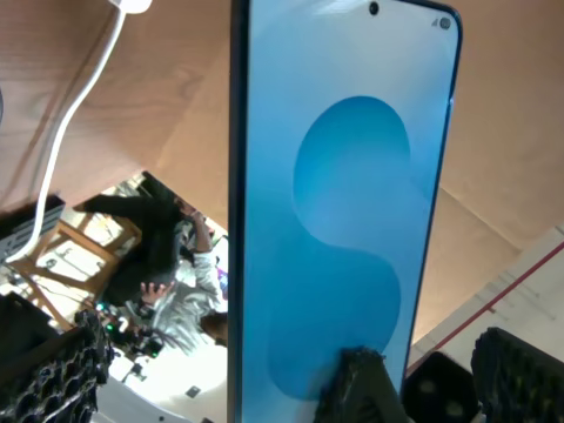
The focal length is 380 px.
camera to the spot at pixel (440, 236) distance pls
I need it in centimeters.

It's about 84.0 cm away.

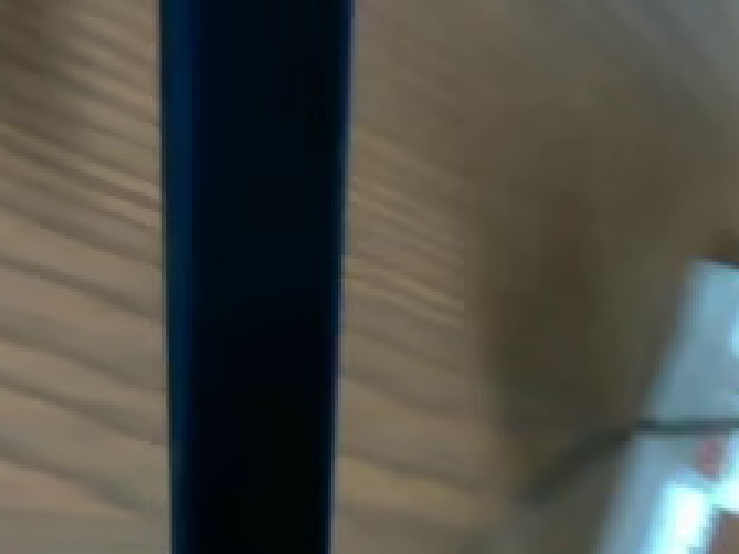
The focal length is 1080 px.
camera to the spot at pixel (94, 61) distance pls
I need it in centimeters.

It's about 25.8 cm away.

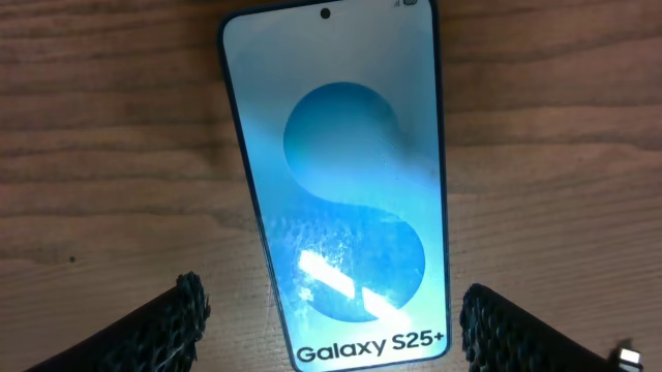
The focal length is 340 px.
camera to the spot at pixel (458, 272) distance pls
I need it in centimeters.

It's about 15.3 cm away.

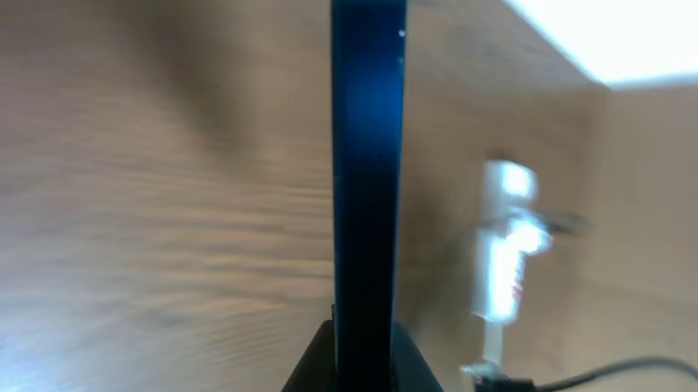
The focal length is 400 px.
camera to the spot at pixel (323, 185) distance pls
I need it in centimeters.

It's about 32.2 cm away.

